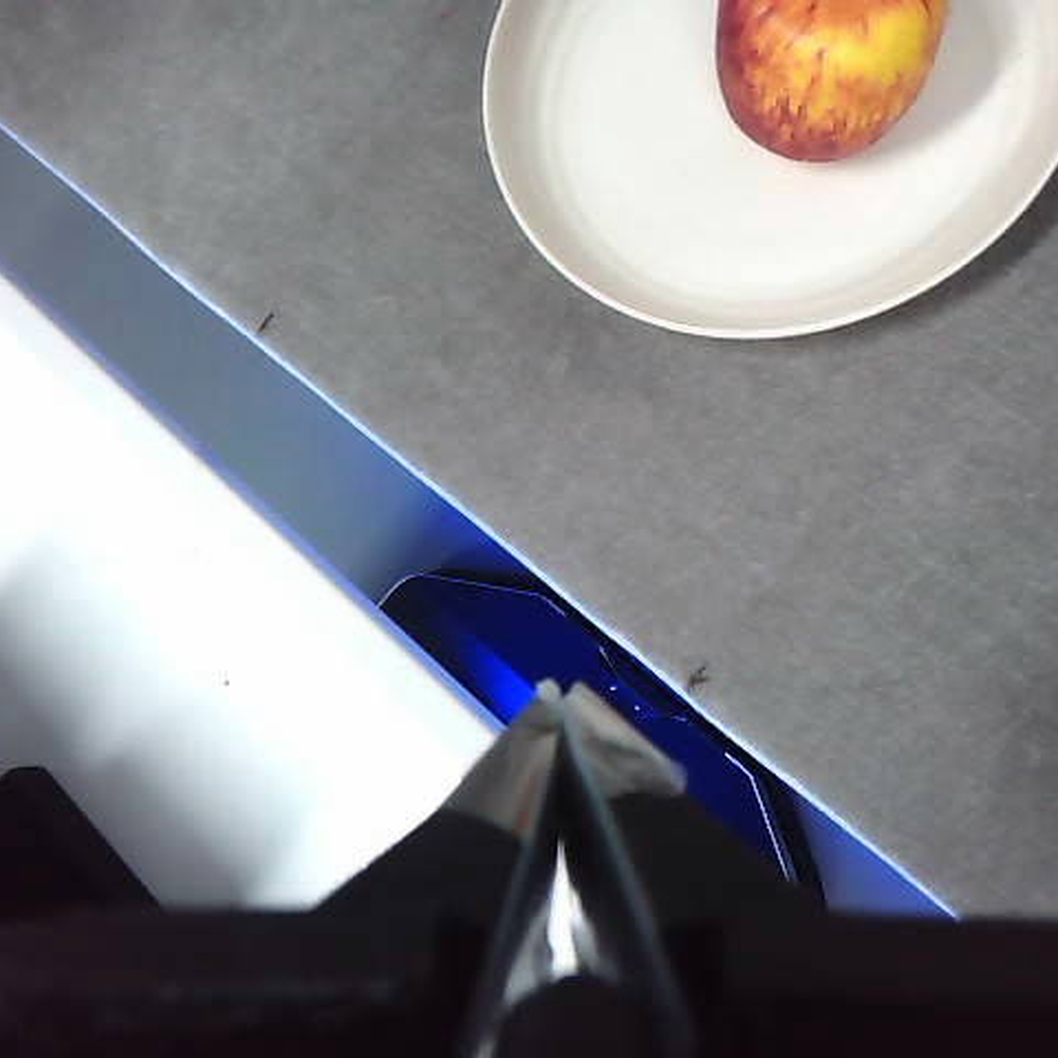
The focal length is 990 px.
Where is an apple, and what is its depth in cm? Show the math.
Pixel: (827, 67)
Edge pixels: (719, 81), (924, 81)
Size in the image = 924 - 719 = 205 px
True size: about 6.3 cm
Depth = focal length * true size / size in the image = 990 * 6.3 / 205 = 30.4 cm
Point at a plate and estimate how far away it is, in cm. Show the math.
Pixel: (724, 201)
Edge pixels: (492, 169), (1054, 169)
Size in the image = 1054 - 492 = 562 px
True size: about 18.8 cm
Depth = focal length * true size / size in the image = 990 * 18.8 / 562 = 33.1 cm
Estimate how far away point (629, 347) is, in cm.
36.1
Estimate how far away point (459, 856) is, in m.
0.09
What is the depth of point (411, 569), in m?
1.23
